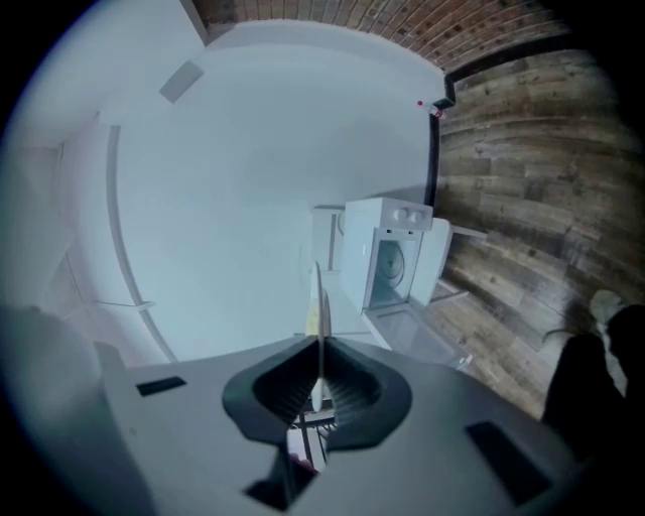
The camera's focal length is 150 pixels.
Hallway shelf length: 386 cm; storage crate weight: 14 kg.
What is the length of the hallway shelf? 386 cm
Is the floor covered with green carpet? No, it looks like wood.
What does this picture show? A fisheye view from a gripper shows a room with pale walls, a wood-look floor, a brick surface and a small white appliance with its door open.
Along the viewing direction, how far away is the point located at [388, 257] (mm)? approx. 697 millimeters
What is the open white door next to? It is next to the front opening of the white box-shaped appliance.
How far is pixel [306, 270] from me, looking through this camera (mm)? approx. 849 millimeters
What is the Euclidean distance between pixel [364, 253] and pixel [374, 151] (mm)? approx. 577 millimeters
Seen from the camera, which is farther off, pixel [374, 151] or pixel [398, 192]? pixel [398, 192]
